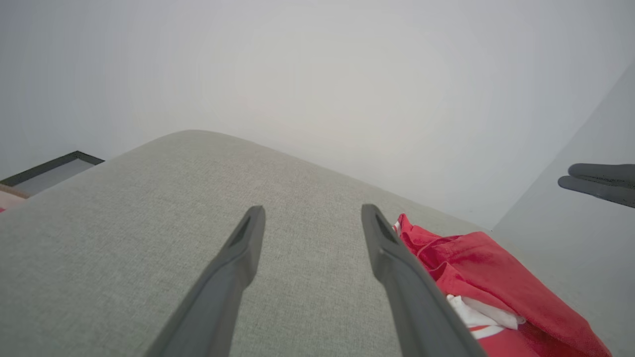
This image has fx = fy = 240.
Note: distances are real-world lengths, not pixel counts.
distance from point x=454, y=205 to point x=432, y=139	23.1 centimeters
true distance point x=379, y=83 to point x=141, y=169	52.3 centimeters
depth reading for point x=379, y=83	59.3 centimeters
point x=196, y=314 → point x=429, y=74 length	64.2 centimeters
